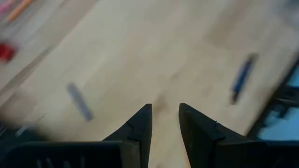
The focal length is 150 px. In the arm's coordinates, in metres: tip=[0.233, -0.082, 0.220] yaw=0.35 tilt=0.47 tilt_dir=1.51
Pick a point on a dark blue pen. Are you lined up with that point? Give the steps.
Dark blue pen: at (243, 80)
Going straight down, the gripper lands at: (134, 102)
Error right in the picture ≈ 0.275 m
Error up in the picture ≈ 0.055 m
Picture right, in the arm's axes = (cos(yaw), sin(yaw)) = (cos(0.35), sin(0.35)) = (0.939, 0.343)
Picture up, in the arm's axes = (-sin(yaw), cos(yaw)) = (-0.343, 0.939)
Move = error right × picture right + error up × picture up = 0.275 × (0.939, 0.343) + 0.055 × (-0.343, 0.939) = (0.239, 0.146) m
New position = tip + move = (0.233, -0.082) + (0.239, 0.146) = (0.472, 0.064) m
Distance to move = √(0.239² + 0.146²) = 0.280 m
Lined up (within 0.02 m)? 0.280 ≥ 0.02, so no
